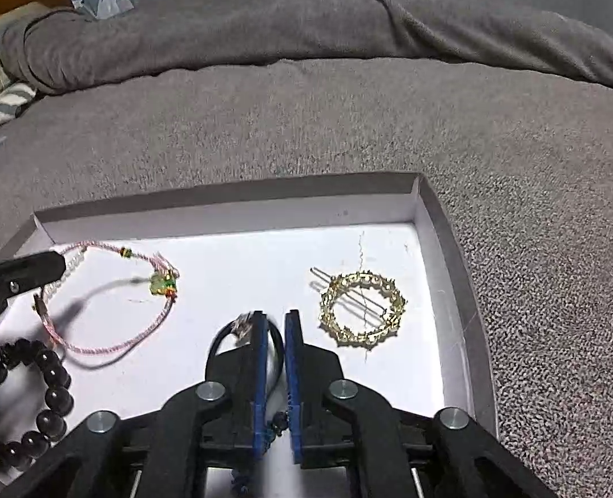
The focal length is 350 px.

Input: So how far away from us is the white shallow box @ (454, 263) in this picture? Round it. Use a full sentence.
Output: Along the camera's viewing axis, the white shallow box @ (454, 263) is 14 centimeters out.
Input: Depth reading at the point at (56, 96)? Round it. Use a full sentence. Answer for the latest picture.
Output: The distance between the lens and the point at (56, 96) is 69 centimeters.
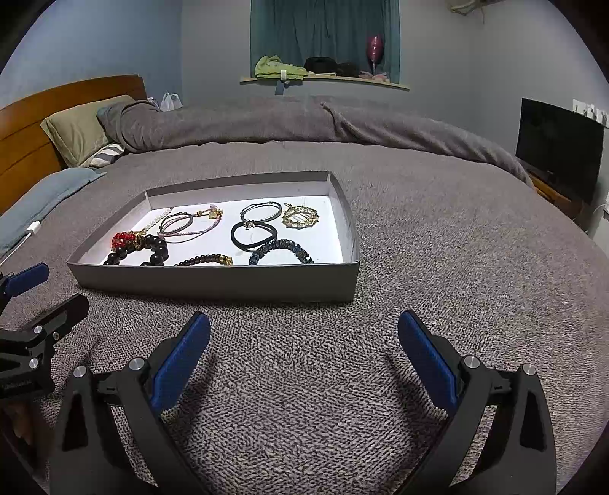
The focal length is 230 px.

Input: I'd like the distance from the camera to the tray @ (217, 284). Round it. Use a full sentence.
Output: Looking through the camera, the tray @ (217, 284) is about 16 centimeters away.
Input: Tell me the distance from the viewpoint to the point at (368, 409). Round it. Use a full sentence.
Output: Looking through the camera, the point at (368, 409) is about 9 centimeters away.
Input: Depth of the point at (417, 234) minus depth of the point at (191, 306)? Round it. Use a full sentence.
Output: The point at (417, 234) sits deeper in the scene than the point at (191, 306), by 7 centimeters.
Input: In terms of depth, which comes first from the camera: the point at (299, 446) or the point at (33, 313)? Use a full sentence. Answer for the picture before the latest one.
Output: In the depth comparison of the point at (299, 446) and the point at (33, 313), the closer one is the point at (299, 446).
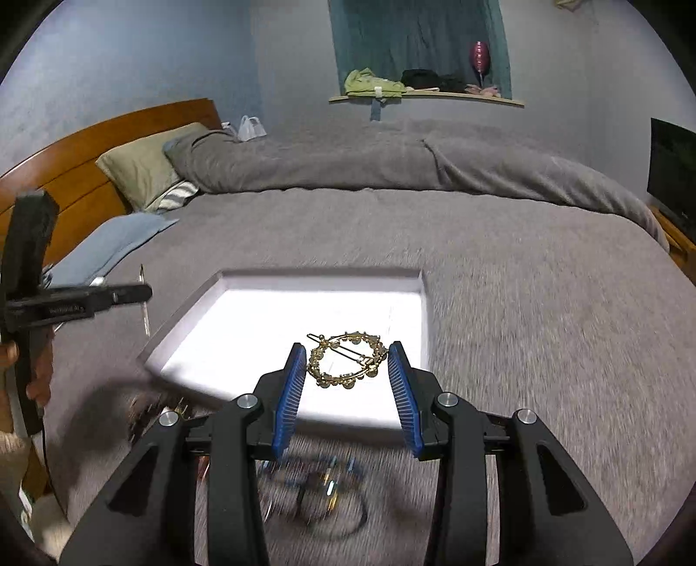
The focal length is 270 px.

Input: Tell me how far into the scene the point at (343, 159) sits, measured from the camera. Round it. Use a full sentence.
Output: Measured from the camera, the point at (343, 159) is 73 centimeters away.
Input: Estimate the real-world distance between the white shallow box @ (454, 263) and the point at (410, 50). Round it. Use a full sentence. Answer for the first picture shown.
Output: The distance separating the white shallow box @ (454, 263) and the point at (410, 50) is roughly 49 centimeters.
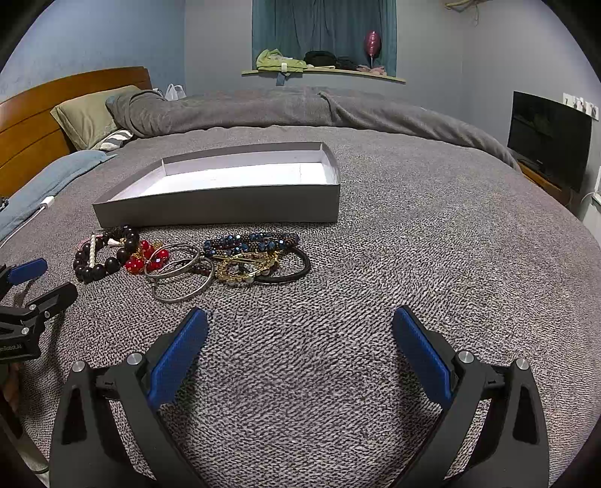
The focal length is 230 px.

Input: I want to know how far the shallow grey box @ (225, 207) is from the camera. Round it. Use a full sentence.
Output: The shallow grey box @ (225, 207) has a depth from the camera of 20 centimeters.
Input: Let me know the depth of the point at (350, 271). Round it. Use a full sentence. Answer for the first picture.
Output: The scene depth at the point at (350, 271) is 19 centimeters.
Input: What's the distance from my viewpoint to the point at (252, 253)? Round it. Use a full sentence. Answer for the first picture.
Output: The distance from the camera to the point at (252, 253) is 21 centimeters.
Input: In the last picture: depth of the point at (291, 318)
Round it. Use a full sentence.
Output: Relative to the camera, the point at (291, 318) sits at a depth of 12 centimeters.
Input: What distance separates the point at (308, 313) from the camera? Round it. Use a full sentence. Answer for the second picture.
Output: Looking through the camera, the point at (308, 313) is about 16 centimeters away.
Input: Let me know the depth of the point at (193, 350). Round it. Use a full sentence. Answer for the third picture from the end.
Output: The distance between the camera and the point at (193, 350) comes out to 9 centimeters.
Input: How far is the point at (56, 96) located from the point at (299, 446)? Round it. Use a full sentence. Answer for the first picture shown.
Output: Going straight from the point at (56, 96) to the point at (299, 446) covers 101 centimeters.
